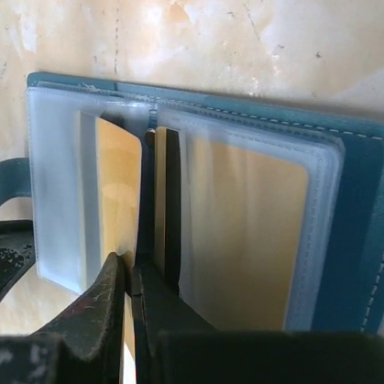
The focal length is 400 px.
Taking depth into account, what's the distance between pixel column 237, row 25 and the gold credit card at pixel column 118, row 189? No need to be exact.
66 millimetres
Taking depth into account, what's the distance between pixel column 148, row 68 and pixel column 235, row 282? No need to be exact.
76 millimetres
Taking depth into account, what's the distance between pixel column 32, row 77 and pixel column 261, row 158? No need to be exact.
121 millimetres
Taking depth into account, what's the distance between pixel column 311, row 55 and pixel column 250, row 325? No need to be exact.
82 millimetres
